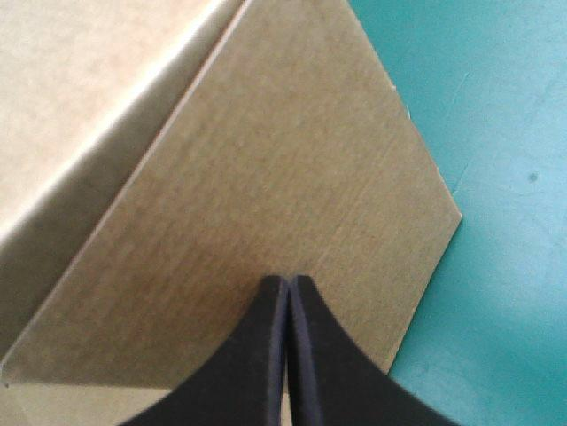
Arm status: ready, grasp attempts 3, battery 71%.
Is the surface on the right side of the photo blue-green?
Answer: Yes, it is.
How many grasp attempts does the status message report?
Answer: 3 attempts
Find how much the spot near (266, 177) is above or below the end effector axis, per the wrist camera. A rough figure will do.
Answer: 4 centimeters up
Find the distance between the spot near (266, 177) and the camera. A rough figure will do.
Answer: 10 centimeters
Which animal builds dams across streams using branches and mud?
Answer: A beaver
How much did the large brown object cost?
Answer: The photo can't show what it cost, so I can't tell.
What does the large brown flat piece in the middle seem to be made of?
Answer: It seems to be made of cardboard.
